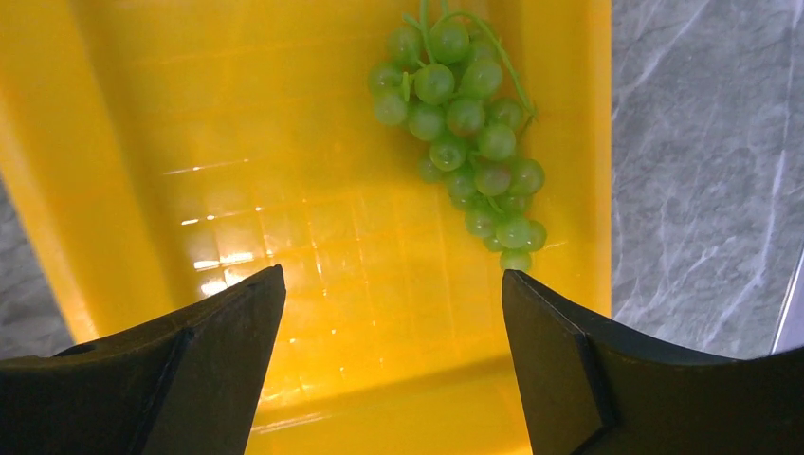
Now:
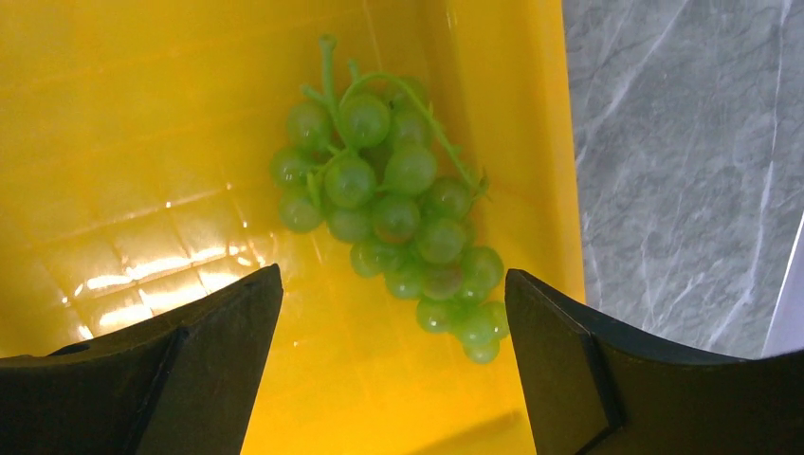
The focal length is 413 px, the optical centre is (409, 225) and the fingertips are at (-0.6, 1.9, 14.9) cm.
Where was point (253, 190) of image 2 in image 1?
[350, 98]
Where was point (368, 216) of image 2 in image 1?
[443, 115]
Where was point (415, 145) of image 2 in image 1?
[488, 60]
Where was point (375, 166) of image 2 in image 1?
[453, 78]
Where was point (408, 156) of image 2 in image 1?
[481, 66]
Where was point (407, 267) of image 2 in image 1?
[466, 167]
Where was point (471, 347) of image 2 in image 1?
[509, 249]
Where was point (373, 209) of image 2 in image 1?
[447, 110]
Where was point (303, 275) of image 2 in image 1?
[375, 180]
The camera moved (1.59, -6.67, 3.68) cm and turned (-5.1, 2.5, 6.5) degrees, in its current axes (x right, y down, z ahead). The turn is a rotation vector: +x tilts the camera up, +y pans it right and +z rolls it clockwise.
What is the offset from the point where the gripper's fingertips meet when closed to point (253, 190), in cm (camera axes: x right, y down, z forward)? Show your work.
Match in image 1: (350, 98)
Lens distortion: small
With the camera's turn undone = (350, 98) rotated by (5.1, -2.5, -6.5) degrees = (313, 64)
Shift in y = 64 - 190 = -126 px
Pixels from centre = 64 - 225 = -161 px
Depth = (focal length * move down - pixels from centre * move ahead) / shift = (413 * (-6.67) - (-161) * 3.68) / (-126) = (-2754.71 - (-592.48)) / (-126) = -2162.23 / (-126) = 17.2 cm
Right of the camera = (x - centre x) * depth / focal length = (253 - 409) * 17.2 / 413 = -6.5 cm
Down from the camera = (y - centre y) * depth / focal length = (190 - 225) * 17.2 / 413 = -1.5 cm
From the fingertips = (right, down, depth) - fingertips = (-6.5, -1.5, 17.2) - (-0.6, 1.9, 14.9) = (-5.9, -3.4, 2.3) cm
If I closed now, would that point be between the fingertips? no
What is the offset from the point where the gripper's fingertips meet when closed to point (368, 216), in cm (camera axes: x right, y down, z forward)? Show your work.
Match in image 1: (443, 115)
Lens distortion: small
With the camera's turn undone = (443, 115) rotated by (5.1, -2.5, -6.5) degrees = (411, 73)
Shift in y = 73 - 216 = -143 px
Pixels from centre = 73 - 225 = -152 px
Depth = (focal length * move down - pixels from centre * move ahead) / shift = (413 * (-6.67) - (-152) * 3.68) / (-143) = (-2754.71 - (-559.36)) / (-143) = -2195.35 / (-143) = 15.4 cm
Right of the camera = (x - centre x) * depth / focal length = (368 - 409) * 15.4 / 413 = -1.5 cm
Down from the camera = (y - centre y) * depth / focal length = (216 - 225) * 15.4 / 413 = -0.3 cm
From the fingertips = (right, down, depth) - fingertips = (-1.5, -0.3, 15.4) - (-0.6, 1.9, 14.9) = (-0.9, -2.2, 0.5) cm
If I closed now, would that point be between the fingertips? no
